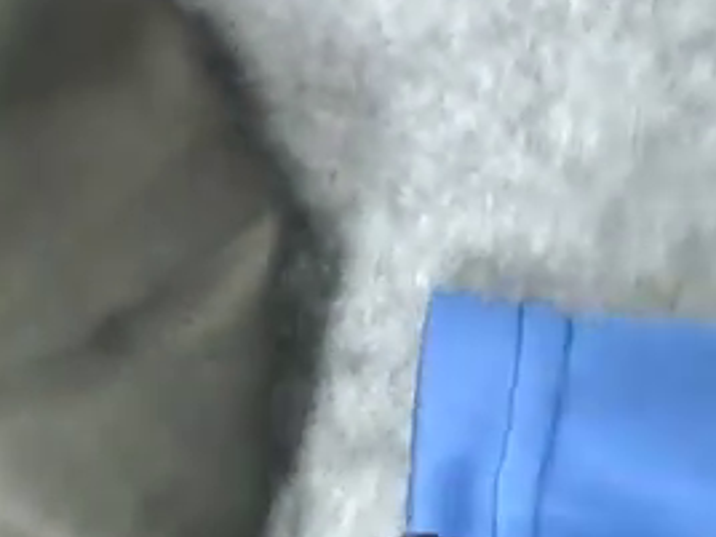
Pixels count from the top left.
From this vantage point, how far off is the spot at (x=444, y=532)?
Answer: 159 mm
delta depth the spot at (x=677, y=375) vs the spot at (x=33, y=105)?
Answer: 29 mm
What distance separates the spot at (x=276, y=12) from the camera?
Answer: 149 mm
